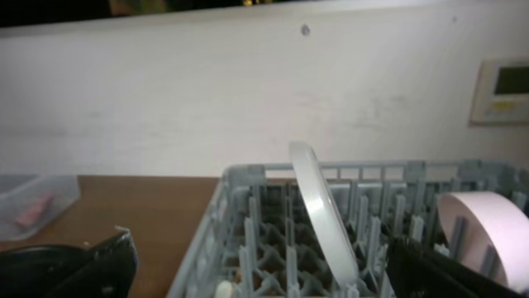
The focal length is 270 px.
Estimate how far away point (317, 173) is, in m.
0.270
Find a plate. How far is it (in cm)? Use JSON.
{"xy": [318, 206], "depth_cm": 24.9}
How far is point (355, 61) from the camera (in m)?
0.564
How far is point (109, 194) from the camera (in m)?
0.644
